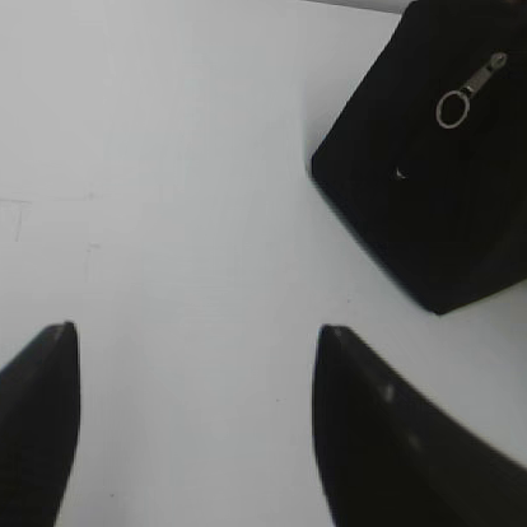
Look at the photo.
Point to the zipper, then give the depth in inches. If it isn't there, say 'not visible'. (465, 97), 13.1 inches
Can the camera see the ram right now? No.
